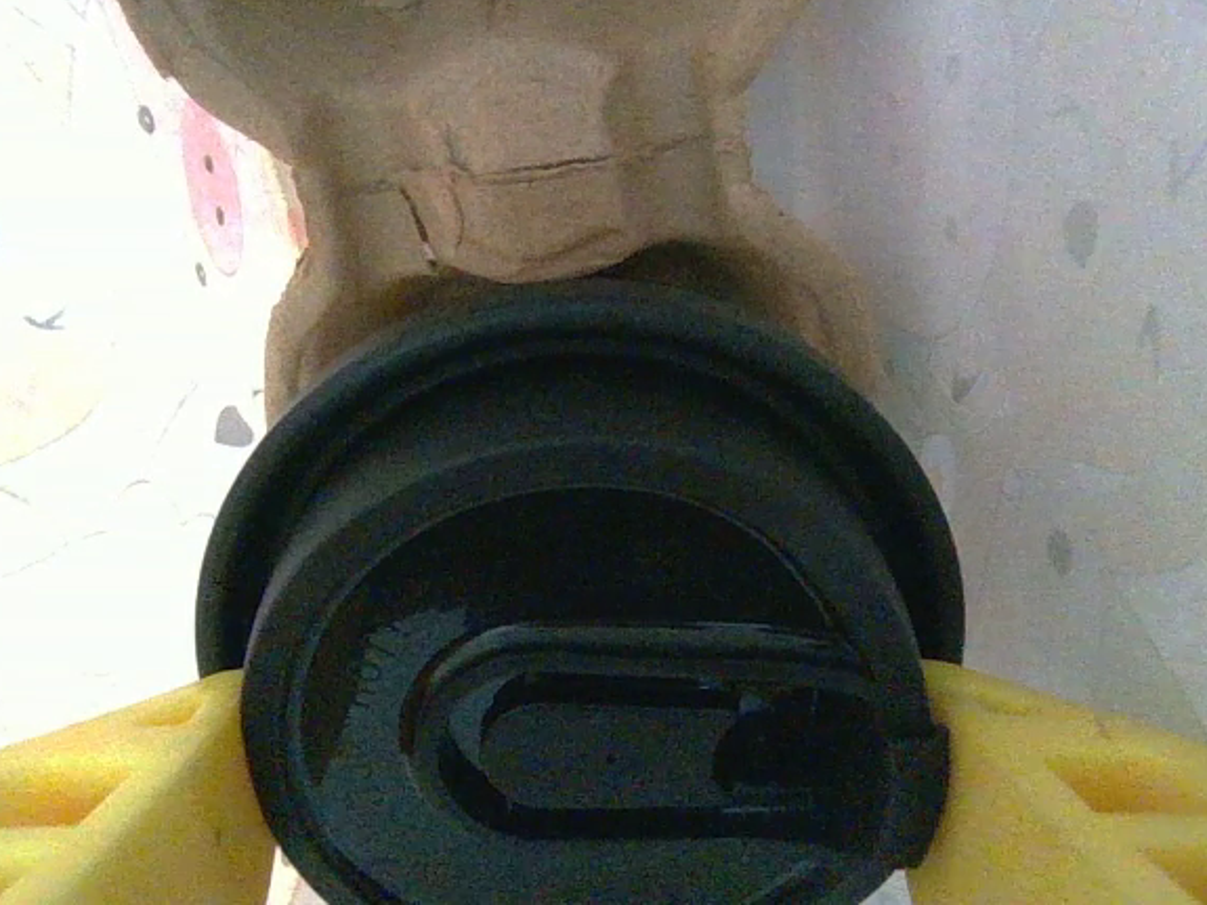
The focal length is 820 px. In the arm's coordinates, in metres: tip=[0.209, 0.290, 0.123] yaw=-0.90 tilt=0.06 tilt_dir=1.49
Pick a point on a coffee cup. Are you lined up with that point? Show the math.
Coffee cup: pixel (584, 591)
Going straight down, the gripper lands at: (585, 712)
Gap right in the picture ≈ 0.001 m
Gap up in the picture ≈ 0.024 m
Picture right, in the arm's axes = (cos(yaw), sin(yaw)) = (cos(-0.90), sin(-0.90)) = (0.622, -0.783)
Picture up, in the arm's axes = (-sin(yaw), cos(yaw)) = (0.783, 0.622)
Move = gap right × picture right + gap up × picture up = 0.001 × (0.622, -0.783) + 0.024 × (0.783, 0.622) = (0.019, 0.014) m
New position = tip + move = (0.209, 0.290) + (0.019, 0.014) = (0.228, 0.304) m
Distance to move = √(0.019² + 0.014²) = 0.024 m
Lined up (within 0.02 m)? 0.024 ≥ 0.02, so no
